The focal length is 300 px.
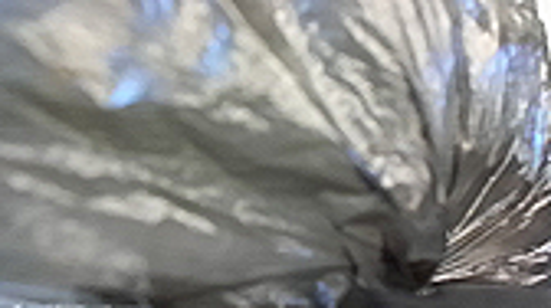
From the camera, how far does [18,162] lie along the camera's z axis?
2.72 inches

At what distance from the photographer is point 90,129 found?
0.274 feet

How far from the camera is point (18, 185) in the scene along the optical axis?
0.07 metres

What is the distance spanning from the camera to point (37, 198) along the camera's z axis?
2.78 inches

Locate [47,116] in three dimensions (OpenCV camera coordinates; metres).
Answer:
(-0.063, -0.011, 0.083)

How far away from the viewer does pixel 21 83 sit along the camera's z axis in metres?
0.08

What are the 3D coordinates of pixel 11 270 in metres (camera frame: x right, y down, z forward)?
(-0.075, 0.033, 0.084)

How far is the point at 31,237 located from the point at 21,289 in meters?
0.02

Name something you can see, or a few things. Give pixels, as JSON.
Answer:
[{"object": "trash bag", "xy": [247, 165]}]

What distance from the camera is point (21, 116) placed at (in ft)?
0.24

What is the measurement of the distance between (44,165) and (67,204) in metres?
0.01

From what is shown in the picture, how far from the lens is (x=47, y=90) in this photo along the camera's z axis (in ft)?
0.28

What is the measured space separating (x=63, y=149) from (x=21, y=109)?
0.02 m

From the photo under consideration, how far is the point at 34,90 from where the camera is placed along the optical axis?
83 mm

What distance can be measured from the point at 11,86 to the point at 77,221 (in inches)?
1.58
